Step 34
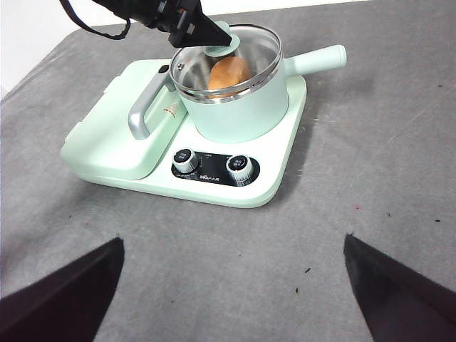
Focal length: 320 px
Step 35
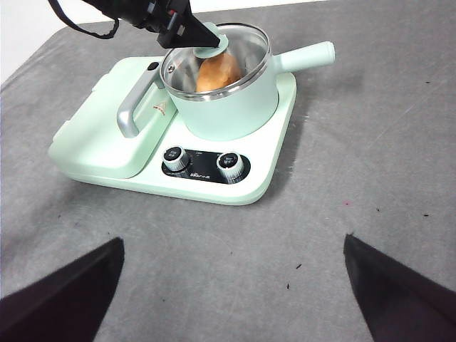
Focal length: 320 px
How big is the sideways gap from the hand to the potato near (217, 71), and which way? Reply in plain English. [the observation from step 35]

Measured sideways from the fingers, the position of the potato near (217, 71) is 0.022 m left.

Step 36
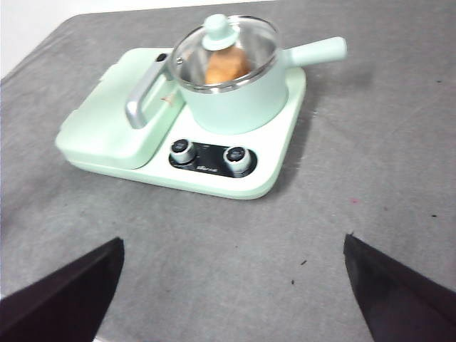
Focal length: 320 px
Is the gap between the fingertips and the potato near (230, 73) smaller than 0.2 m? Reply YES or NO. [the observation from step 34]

NO

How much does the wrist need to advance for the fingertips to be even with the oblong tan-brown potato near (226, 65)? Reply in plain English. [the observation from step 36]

The approach-axis offset between the TCP and the oblong tan-brown potato near (226, 65) is 0.346 m.

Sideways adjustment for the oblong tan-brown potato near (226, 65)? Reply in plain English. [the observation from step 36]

The left/right gap between the gripper fingers and the oblong tan-brown potato near (226, 65) measures 0.009 m left.

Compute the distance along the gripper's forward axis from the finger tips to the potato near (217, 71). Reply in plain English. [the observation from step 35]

Counting only the direction the gripper points, the potato near (217, 71) is ahead of the jaw tips by 0.348 m.

